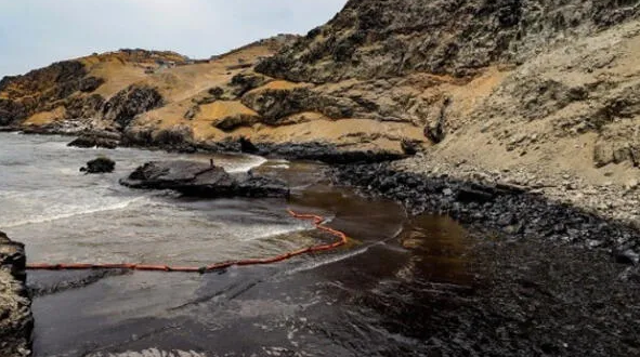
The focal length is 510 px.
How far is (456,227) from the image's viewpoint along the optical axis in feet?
56.4

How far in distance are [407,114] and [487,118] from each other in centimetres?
1196

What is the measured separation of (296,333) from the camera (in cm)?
866

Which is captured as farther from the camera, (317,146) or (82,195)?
(317,146)

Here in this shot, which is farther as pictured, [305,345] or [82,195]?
[82,195]

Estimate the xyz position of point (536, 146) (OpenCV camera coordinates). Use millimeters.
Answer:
(9770, -1442, 23106)

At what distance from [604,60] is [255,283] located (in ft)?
71.9

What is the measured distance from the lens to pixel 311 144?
42.4m

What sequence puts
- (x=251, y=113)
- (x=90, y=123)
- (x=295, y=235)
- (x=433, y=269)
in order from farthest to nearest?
1. (x=90, y=123)
2. (x=251, y=113)
3. (x=295, y=235)
4. (x=433, y=269)

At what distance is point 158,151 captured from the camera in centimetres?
4798

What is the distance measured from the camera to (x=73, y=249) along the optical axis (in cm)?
1320

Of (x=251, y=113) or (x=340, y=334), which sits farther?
(x=251, y=113)

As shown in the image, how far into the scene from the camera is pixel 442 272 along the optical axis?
12.2 metres

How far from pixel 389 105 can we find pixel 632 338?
116 ft

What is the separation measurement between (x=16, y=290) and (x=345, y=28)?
4862 cm

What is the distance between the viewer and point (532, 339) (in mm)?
8548

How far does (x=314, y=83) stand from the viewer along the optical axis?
50.4 meters

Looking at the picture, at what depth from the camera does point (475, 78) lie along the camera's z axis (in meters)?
40.1

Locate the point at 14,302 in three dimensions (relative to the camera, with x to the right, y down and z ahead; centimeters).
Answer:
(-439, 178, 721)

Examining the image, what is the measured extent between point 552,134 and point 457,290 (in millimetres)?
15039

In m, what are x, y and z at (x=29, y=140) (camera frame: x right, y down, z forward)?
(-35.02, -4.64, 60.66)

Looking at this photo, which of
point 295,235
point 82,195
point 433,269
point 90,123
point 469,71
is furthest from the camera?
point 90,123

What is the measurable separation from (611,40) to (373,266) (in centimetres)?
2099
